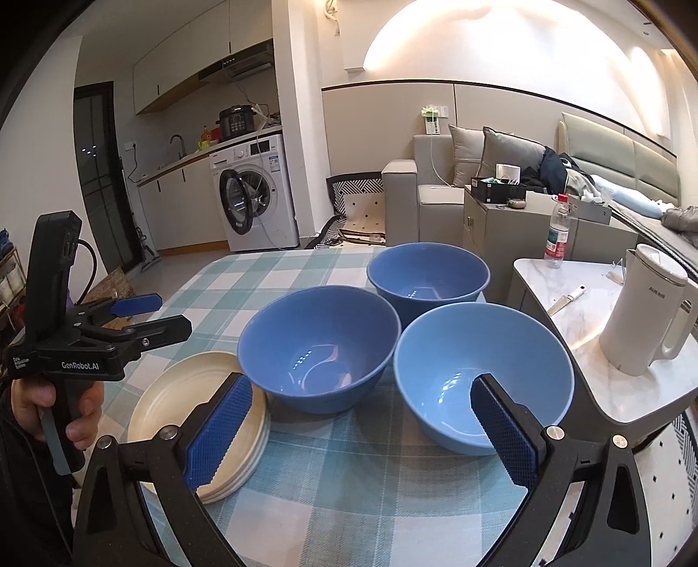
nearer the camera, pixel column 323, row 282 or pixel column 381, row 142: pixel column 323, row 282
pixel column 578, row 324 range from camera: 0.5 metres
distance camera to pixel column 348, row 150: 1.9 metres
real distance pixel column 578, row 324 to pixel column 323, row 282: 0.6 metres
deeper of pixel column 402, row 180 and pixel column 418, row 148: pixel column 418, row 148
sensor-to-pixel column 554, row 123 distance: 1.3 metres
